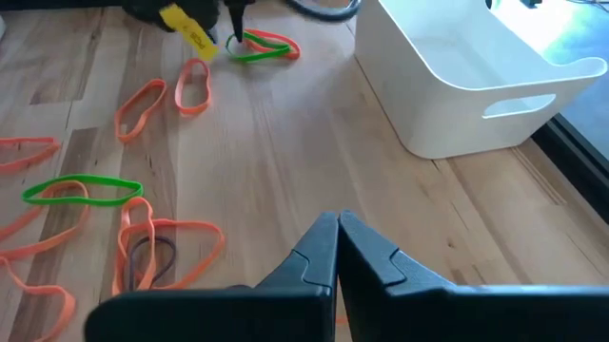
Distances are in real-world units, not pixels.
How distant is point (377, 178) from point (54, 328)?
0.229 metres

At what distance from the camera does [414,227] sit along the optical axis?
0.226 metres

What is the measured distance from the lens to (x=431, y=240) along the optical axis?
0.720 ft

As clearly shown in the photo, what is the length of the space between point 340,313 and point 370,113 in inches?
7.22

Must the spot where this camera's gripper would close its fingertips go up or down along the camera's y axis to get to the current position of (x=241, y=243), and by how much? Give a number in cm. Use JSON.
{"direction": "down", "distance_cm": 3.1}

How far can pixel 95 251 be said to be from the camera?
0.659 ft

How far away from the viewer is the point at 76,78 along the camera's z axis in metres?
0.302

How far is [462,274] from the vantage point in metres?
0.207

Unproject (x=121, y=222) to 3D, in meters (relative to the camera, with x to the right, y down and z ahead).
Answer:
(-0.132, 0.036, 0.214)

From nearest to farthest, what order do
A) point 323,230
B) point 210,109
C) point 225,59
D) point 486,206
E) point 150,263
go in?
point 323,230
point 150,263
point 486,206
point 210,109
point 225,59

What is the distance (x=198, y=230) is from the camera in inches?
8.44

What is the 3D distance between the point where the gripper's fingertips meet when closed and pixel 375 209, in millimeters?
129

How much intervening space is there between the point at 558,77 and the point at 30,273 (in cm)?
40.9

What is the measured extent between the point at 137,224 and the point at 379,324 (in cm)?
19.7

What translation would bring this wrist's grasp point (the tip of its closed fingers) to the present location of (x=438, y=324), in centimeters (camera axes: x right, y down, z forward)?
(0.6, 0.1, -7.0)

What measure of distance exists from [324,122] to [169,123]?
139 millimetres

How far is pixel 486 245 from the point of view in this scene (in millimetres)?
220

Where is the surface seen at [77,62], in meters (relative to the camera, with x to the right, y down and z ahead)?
(-0.243, -0.114, 0.317)

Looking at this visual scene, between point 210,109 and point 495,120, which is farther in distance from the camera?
point 210,109

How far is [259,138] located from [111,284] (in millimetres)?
149

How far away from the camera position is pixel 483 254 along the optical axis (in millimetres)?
216

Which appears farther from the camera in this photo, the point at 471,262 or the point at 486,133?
the point at 486,133

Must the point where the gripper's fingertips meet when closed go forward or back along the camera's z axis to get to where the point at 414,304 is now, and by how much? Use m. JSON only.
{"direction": "back", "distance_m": 0.063}

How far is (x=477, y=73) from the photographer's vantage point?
0.331 meters

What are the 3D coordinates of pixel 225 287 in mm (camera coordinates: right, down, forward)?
(-54, 73, 193)

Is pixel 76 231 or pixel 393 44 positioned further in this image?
pixel 393 44

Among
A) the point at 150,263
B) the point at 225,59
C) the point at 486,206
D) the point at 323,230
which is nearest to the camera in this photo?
the point at 323,230
